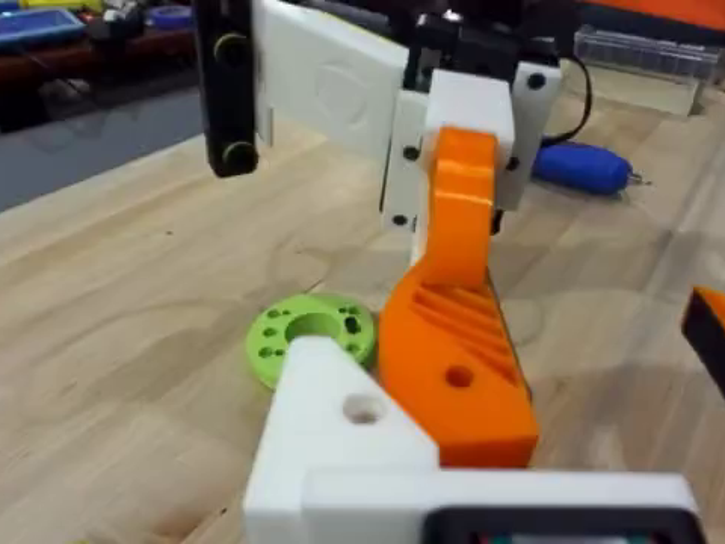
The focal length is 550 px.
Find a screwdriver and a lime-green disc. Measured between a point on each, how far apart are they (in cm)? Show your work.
Screwdriver: pixel (582, 166), depth ≈ 57.3 cm
Lime-green disc: pixel (320, 315), depth ≈ 40.0 cm
Offset in the image plane ≈ 27.6 cm
Depth offset = 57.3 - 40.0 = 17.3 cm
Straight-line distance = sqrt(offset in the image plane^2 + depth offset^2) = sqrt(27.6^2 + 17.3^2) = 32.6 cm
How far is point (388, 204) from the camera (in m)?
0.297
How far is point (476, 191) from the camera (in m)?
0.165
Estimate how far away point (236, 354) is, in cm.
39.2
